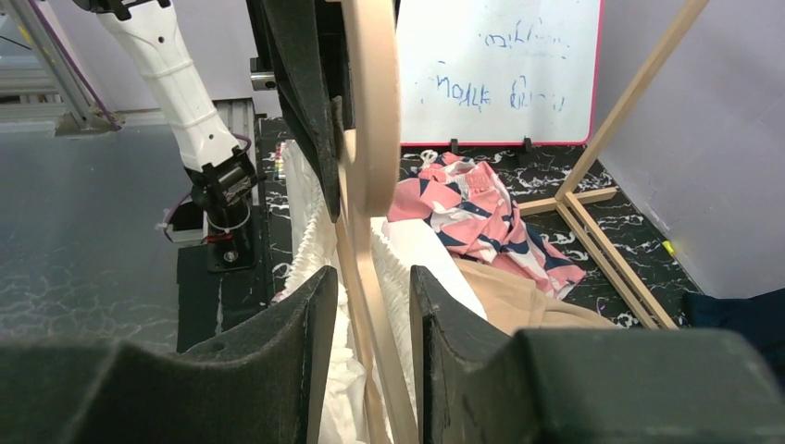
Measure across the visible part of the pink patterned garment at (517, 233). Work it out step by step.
True span ≈ 30.4 cm
Opposite edges: (412, 178), (577, 265)
Apparent span = √((577 - 412)² + (265 - 178)²) = 187 px
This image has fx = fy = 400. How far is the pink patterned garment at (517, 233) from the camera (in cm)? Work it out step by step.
Depth = focal length × true span / apparent span = 400 × 30.4 / 187 = 65.0 cm
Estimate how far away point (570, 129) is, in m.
0.822
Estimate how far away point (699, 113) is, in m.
0.690
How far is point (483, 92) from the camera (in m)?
0.789
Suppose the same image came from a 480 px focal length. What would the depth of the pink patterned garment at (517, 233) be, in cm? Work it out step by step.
Depth = focal length × true span / apparent span = 480 × 30.4 / 187 = 78.0 cm
